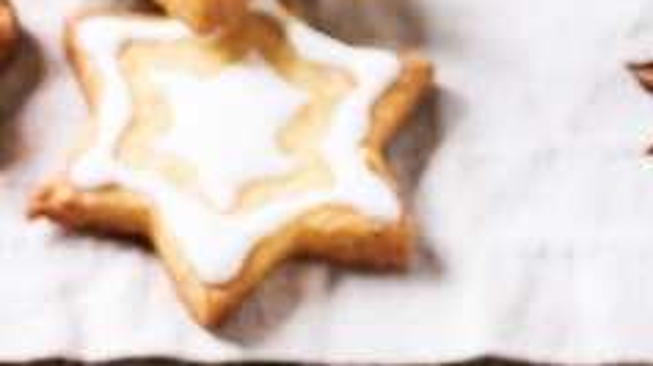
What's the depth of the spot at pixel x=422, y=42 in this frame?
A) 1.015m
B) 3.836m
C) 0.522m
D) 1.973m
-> C
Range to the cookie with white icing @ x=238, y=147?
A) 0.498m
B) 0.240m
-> A
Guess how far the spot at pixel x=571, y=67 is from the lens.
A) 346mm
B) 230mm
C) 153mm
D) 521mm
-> D
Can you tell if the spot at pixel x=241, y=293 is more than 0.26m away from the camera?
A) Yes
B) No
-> A
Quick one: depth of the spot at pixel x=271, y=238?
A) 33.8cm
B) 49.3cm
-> B
